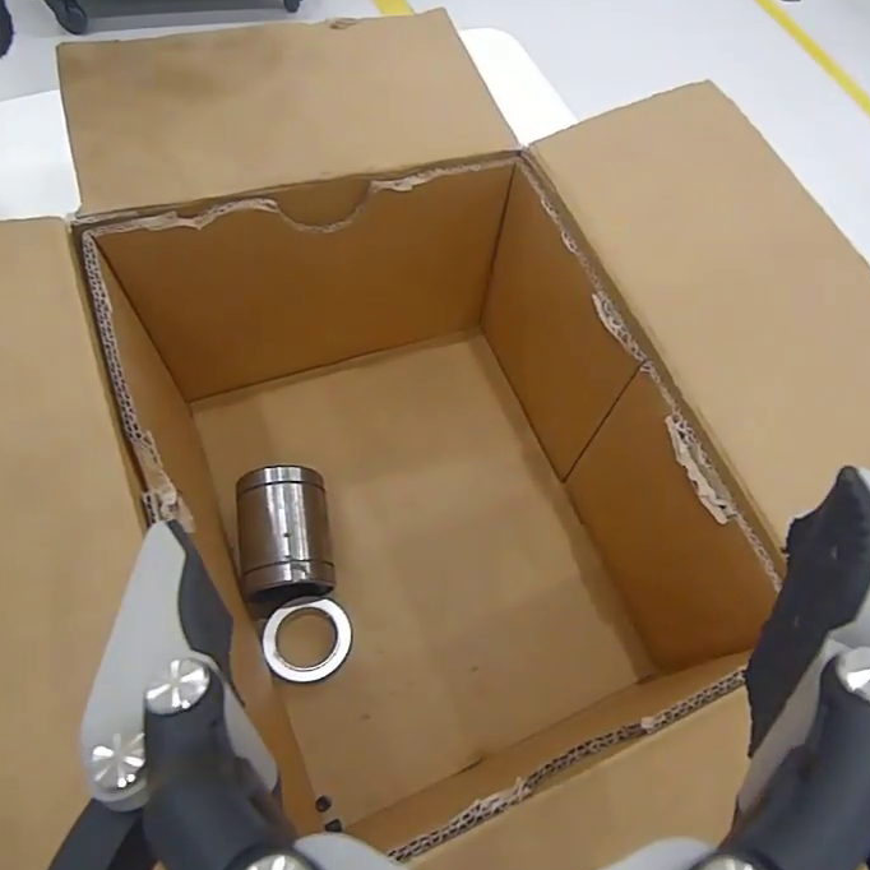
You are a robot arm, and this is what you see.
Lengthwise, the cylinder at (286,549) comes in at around 8.1 centimetres.
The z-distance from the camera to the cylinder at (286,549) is 33.8 centimetres.
